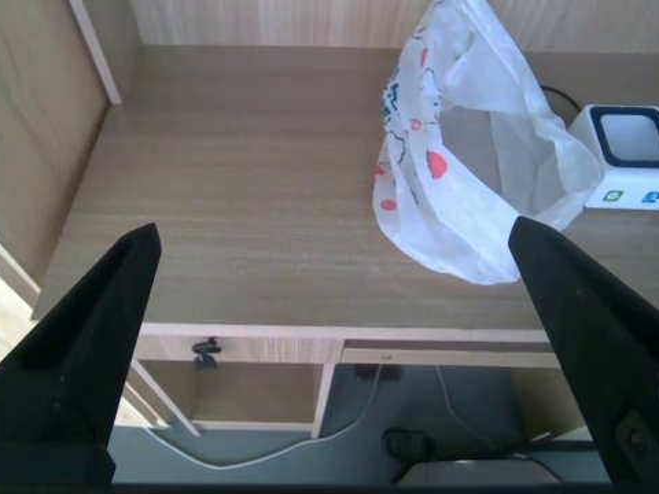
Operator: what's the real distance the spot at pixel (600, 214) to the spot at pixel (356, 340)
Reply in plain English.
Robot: roughly 12.5 inches
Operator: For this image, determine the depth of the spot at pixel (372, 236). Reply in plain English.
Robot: It's 19.8 inches away.
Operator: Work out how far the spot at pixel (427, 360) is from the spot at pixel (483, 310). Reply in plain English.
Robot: Roughly 5.4 inches.
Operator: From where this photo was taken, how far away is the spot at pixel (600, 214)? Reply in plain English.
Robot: 21.8 inches or so.
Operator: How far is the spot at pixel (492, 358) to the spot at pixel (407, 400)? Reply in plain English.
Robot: It's about 22.2 inches.
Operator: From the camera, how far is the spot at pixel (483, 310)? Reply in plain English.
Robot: That's 18.2 inches.
